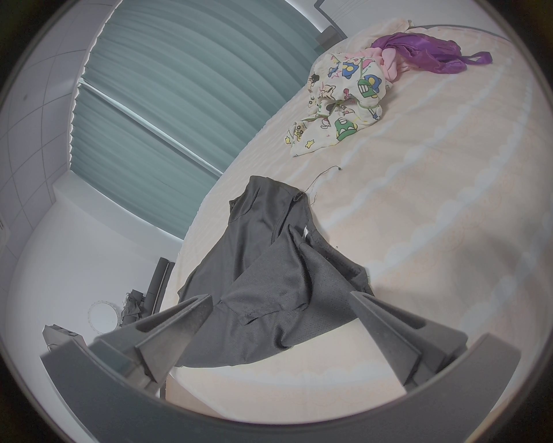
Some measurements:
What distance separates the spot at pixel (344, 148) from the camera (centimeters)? 21.5 cm
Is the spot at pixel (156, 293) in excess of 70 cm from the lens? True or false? True
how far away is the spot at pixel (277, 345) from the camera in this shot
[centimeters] 13.4 cm
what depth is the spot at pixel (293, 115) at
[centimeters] 57.4 cm
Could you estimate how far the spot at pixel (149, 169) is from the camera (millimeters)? 1459 mm
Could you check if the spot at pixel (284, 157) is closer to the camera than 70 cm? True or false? True
